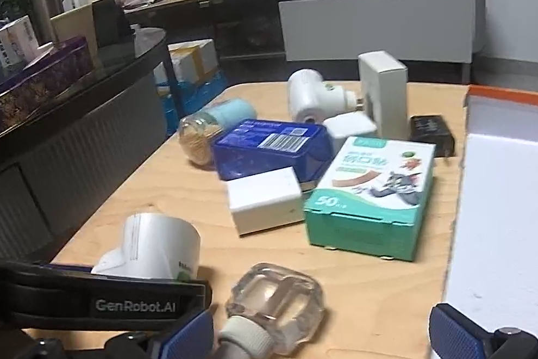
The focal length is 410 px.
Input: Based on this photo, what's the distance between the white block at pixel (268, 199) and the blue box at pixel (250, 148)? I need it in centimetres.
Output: 6.3 cm.
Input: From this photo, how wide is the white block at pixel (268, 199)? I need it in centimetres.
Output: 4.8 cm.
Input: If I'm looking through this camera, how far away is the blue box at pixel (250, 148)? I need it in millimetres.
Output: 305 mm.
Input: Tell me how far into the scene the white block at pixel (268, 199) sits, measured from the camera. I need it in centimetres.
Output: 26.2 cm.
